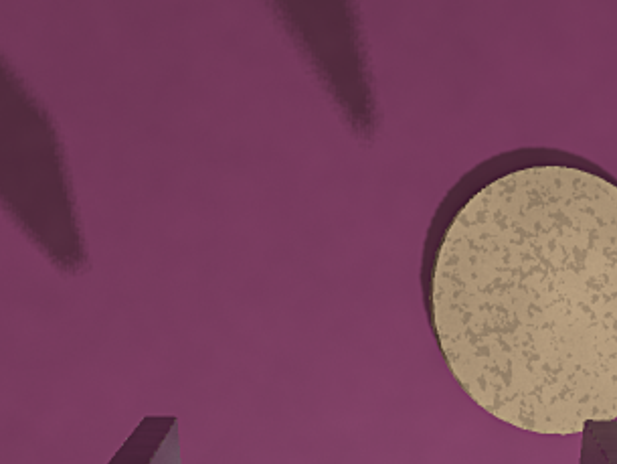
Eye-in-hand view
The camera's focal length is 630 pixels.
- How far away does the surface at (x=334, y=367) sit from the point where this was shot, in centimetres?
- Roughly 19.5 centimetres.
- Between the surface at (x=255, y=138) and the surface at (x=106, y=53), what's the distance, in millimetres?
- It comes to 50 millimetres.
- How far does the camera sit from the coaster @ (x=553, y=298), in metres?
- The depth is 0.201 metres.
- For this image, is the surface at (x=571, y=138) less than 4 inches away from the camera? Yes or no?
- no
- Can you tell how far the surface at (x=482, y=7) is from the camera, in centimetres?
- The surface at (x=482, y=7) sits about 21.4 centimetres away.
